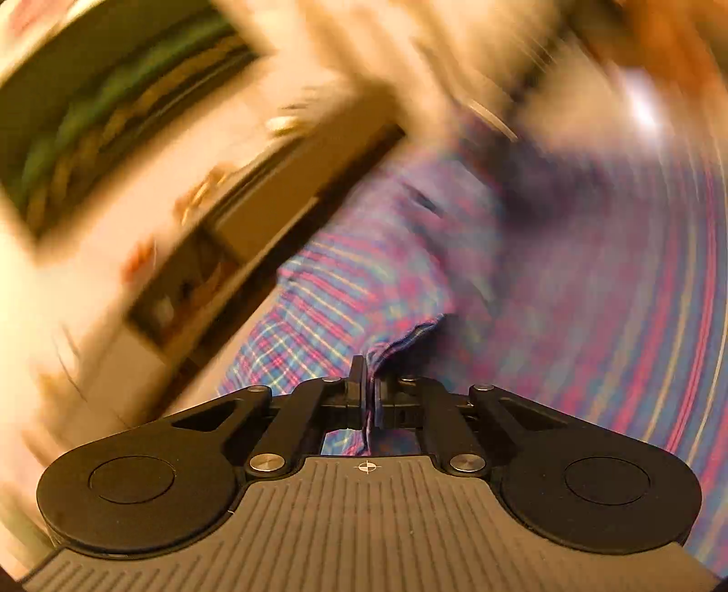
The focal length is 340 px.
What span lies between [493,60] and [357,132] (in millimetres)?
925

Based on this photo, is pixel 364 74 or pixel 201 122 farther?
pixel 364 74

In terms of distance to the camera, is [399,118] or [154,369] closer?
[154,369]

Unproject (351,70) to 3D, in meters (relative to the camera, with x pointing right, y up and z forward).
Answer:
(-0.110, 1.294, 1.724)

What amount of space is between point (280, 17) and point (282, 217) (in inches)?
49.00

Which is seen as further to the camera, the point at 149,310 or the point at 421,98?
the point at 421,98

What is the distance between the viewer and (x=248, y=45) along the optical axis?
1.290m

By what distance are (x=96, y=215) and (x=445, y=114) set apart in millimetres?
1881

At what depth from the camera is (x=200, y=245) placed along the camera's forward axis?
1.351 meters

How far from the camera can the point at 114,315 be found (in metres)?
0.985

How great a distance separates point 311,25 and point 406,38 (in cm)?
57.2

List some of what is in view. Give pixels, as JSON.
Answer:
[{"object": "plaid shirt", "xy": [591, 296]}]

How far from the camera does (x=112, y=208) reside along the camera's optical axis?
3.790ft

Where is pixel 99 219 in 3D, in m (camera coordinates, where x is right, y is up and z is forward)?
(-1.186, 0.306, 1.125)

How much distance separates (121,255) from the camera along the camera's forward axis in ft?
4.034

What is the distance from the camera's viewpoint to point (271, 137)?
4.864 feet

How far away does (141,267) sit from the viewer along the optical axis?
1153 mm

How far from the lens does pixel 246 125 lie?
4.905 ft
